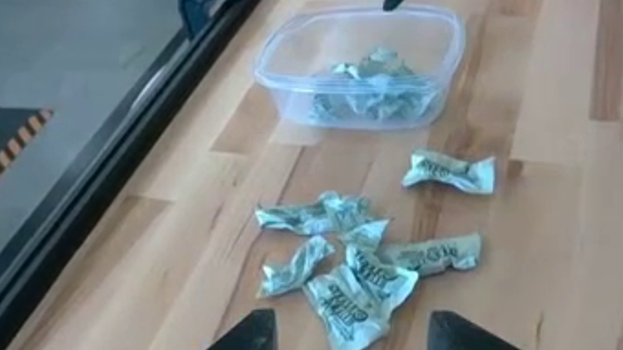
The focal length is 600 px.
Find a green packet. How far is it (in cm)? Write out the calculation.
Pixel: (468, 175)
Edge pixels: (411, 167), (493, 176)
Apparent span = √((493 - 411)² + (176 - 167)²) = 82 px
True span ≈ 5.0 cm
Depth = focal length · true span / apparent span = 600 · 5.0 / 82 = 36.6 cm
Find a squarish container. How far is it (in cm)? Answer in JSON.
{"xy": [325, 37], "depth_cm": 51.0}
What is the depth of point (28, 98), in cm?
232.4
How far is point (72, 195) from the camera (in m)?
0.429
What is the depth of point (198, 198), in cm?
42.2
